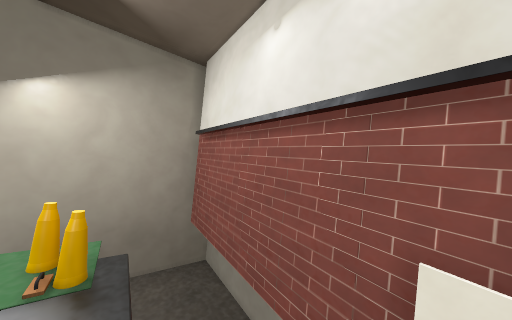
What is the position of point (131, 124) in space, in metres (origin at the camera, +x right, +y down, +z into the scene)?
(-1.342, -0.383, 1.989)

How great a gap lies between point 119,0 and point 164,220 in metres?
2.145

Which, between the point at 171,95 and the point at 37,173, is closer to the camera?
the point at 37,173

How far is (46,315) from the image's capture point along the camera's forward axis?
680 millimetres

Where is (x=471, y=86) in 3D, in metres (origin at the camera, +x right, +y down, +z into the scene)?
(0.580, -0.198, 0.496)

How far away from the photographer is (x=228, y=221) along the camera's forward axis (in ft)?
4.900

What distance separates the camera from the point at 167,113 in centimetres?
219.0

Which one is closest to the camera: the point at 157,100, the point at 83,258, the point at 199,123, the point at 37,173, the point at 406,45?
the point at 406,45

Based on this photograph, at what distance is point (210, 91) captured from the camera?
207.5 centimetres

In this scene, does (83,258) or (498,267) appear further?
(83,258)

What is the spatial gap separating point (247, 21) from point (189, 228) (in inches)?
93.00

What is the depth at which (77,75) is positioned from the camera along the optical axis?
1726mm

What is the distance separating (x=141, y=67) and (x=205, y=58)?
0.708m

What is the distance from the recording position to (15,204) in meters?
1.547

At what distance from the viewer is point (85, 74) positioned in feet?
5.767

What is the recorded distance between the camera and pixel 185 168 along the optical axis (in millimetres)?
2342

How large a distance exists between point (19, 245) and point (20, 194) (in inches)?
17.20

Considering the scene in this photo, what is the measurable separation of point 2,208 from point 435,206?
9.122 feet

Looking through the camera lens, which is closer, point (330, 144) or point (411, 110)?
point (411, 110)

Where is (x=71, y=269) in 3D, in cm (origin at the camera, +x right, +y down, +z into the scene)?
(-81.6, 48.5, 81.6)

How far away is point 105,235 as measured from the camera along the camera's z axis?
1906 millimetres

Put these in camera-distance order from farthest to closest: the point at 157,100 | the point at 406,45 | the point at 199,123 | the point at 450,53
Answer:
the point at 199,123 > the point at 157,100 > the point at 406,45 > the point at 450,53

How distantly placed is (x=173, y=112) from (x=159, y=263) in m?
1.826
